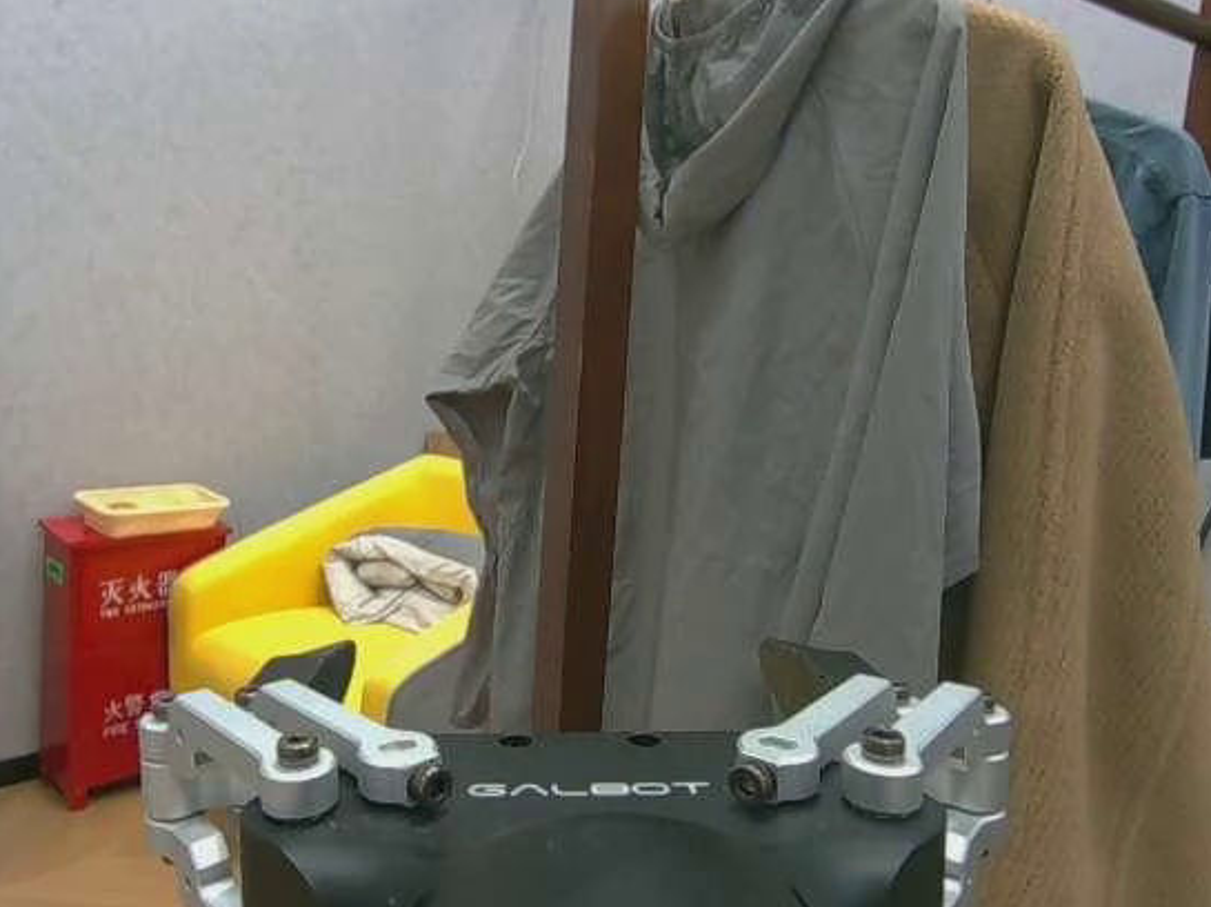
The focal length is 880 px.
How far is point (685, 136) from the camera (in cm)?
55.2
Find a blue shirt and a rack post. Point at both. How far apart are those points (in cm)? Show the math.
Blue shirt: at (1165, 183), depth: about 53.3 cm
Rack post: at (596, 210), depth: about 54.3 cm
Difference in the image plane: about 34.9 cm
Depth difference = 54.3 - 53.3 = 1.0 cm
Distance = sqrt(difference in the image plane^2 + depth difference^2) = sqrt(34.9^2 + 1.0^2) = 34.9 cm
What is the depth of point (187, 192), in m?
2.074
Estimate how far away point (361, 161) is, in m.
2.389
